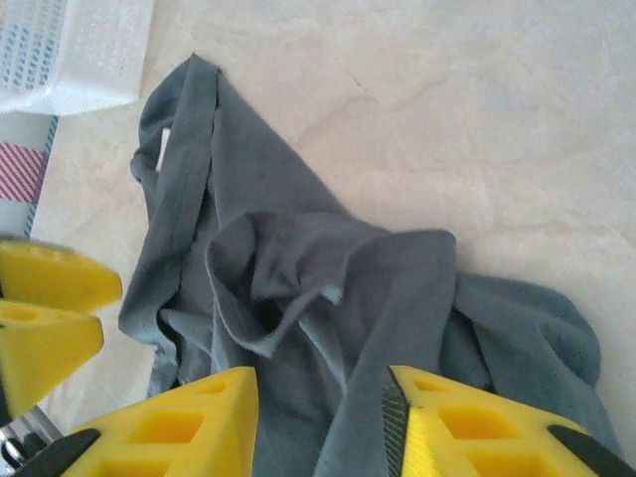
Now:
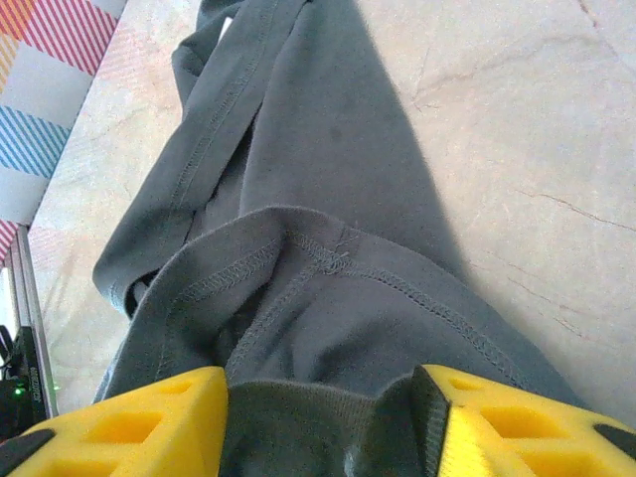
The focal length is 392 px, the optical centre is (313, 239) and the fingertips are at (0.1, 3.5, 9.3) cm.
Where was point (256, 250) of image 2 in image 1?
[245, 235]
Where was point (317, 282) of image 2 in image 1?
[281, 243]
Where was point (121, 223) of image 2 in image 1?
[133, 278]
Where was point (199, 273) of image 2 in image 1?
[222, 251]
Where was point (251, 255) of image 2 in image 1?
[243, 238]
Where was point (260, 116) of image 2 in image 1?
[213, 179]
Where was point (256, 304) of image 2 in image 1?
[253, 264]
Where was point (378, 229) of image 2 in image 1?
[302, 210]
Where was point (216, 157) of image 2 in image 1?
[190, 212]
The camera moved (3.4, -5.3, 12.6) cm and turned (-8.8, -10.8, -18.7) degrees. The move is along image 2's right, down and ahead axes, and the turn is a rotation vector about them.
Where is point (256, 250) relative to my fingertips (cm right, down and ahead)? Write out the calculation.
In image 1: (245, 235)
Lens distortion: small
Corrected for the turn = (245, 235) rotated by (8.8, 10.8, 18.7) degrees = (333, 166)
Parallax in y = 166 − 250 = -84 px
Pixels from centre = 166 − 239 = -73 px
Depth = (focal length × move down − pixels from centre × move ahead) ÷ parallax = (392 × (-5.3) − (-73) × 12.6) ÷ (-84) = (-2077.6 − (-919.8)) ÷ (-84) = -1157.8 ÷ (-84) = 13.8 cm
Right of the camera = (x − centre x) × depth ÷ focal length = (256 − 313) × 13.8 ÷ 392 = -2.0 cm
Down from the camera = (y − centre y) × depth ÷ focal length = (250 − 239) × 13.8 ÷ 392 = 0.4 cm
Offset = (right, down, depth) − fingertips = (-2.0, 0.4, 13.8) − (0.1, 3.5, 9.3) = (-2.1, -3.1, 4.5) cm
Between the fingers? no
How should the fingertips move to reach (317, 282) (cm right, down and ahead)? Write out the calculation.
In image 1: (281, 243)
Lens distortion: small
Corrected for the turn = (281, 243) rotated by (8.8, 10.8, 18.7) degrees = (364, 185)
Parallax in y = 185 − 282 = -97 px
Pixels from centre = 185 − 239 = -54 px
Depth = (focal length × move down − pixels from centre × move ahead) ÷ parallax = (392 × (-5.3) − (-54) × 12.6) ÷ (-97) = (-2077.6 − (-680.4)) ÷ (-97) = -1397.2 ÷ (-97) = 14.4 cm
Right of the camera = (x − centre x) × depth ÷ focal length = (317 − 313) × 14.4 ÷ 392 = 0.1 cm
Down from the camera = (y − centre y) × depth ÷ focal length = (282 − 239) × 14.4 ÷ 392 = 1.6 cm
Offset = (right, down, depth) − fingertips = (0.1, 1.6, 14.4) − (0.1, 3.5, 9.3) = (0.0, -1.9, 5.1) cm
Between the fingers? no
